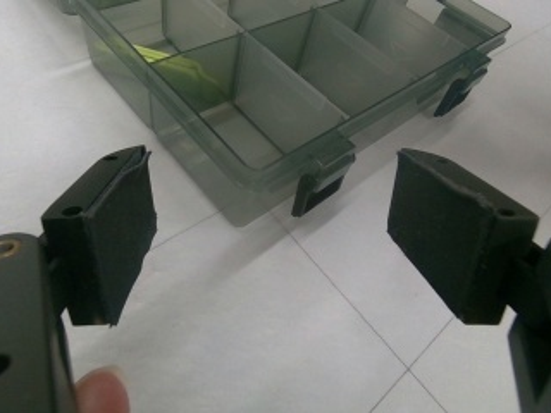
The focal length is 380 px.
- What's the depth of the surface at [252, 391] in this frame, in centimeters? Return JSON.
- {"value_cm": 12.5}
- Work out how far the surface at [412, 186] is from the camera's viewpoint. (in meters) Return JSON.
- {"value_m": 0.091}
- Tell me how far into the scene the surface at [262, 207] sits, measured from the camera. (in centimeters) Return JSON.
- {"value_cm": 15.1}
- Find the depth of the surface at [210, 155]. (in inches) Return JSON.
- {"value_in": 5.1}
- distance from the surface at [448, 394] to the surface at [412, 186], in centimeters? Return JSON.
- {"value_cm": 9.4}
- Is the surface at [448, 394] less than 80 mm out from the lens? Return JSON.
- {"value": false}
